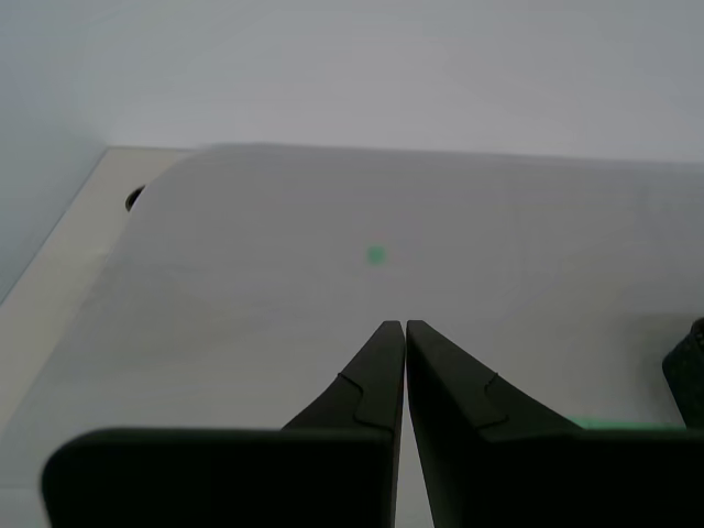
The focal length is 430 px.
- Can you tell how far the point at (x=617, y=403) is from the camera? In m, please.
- The point at (x=617, y=403) sits about 0.352 meters away.
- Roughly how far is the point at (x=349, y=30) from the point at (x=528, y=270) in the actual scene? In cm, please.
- My estimate is 31.8 centimeters.
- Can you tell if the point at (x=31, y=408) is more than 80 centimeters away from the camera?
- nope
